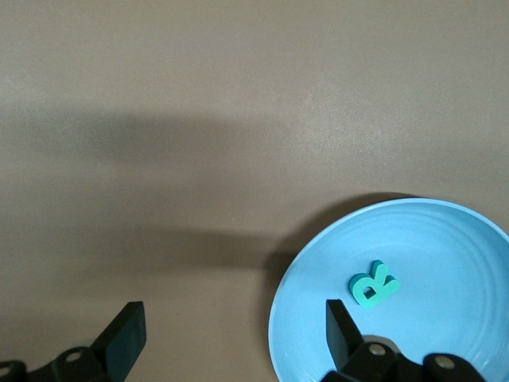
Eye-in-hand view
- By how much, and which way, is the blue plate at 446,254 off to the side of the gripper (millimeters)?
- 158 mm to the right
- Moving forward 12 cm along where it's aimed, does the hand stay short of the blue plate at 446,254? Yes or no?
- no
